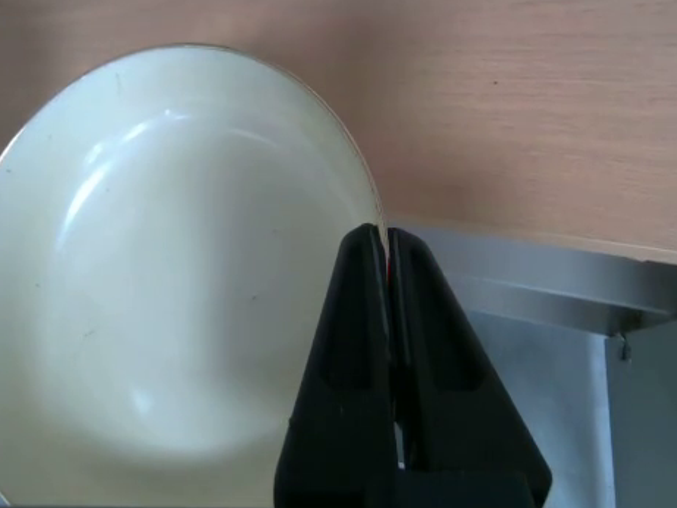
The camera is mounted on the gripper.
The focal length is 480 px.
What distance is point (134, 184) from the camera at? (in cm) 19.5 cm
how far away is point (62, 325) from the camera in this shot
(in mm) 194 mm
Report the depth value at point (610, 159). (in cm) 20.7 cm
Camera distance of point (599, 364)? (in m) 0.868 m
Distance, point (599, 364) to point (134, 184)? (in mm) 906 mm
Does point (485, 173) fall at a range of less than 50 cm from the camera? yes
